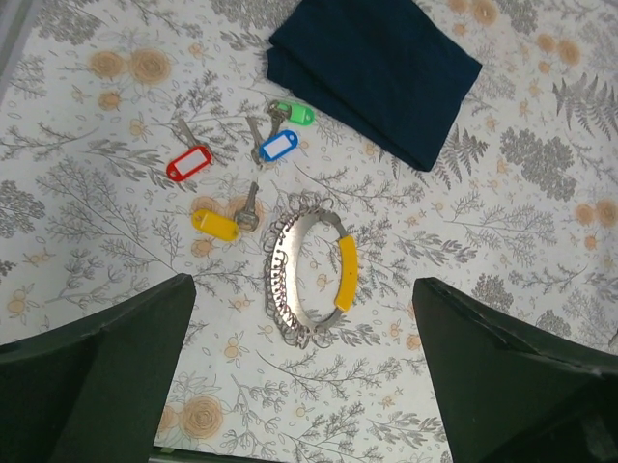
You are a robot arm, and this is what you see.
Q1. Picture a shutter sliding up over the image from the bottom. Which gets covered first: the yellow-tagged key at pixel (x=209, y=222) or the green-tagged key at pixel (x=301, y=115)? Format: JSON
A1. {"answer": "the yellow-tagged key"}

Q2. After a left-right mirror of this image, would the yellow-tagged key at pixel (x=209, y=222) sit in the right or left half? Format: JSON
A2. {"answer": "right"}

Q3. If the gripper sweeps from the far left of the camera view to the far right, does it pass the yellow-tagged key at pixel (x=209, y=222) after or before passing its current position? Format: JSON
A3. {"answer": "before"}

